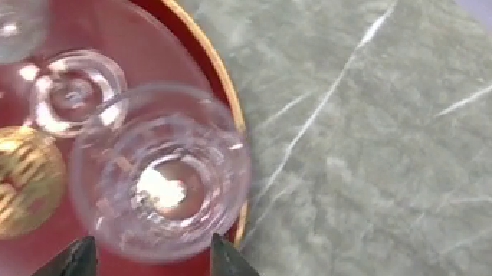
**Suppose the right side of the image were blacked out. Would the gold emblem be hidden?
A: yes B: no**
B

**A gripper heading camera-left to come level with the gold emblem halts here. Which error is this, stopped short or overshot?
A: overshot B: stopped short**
B

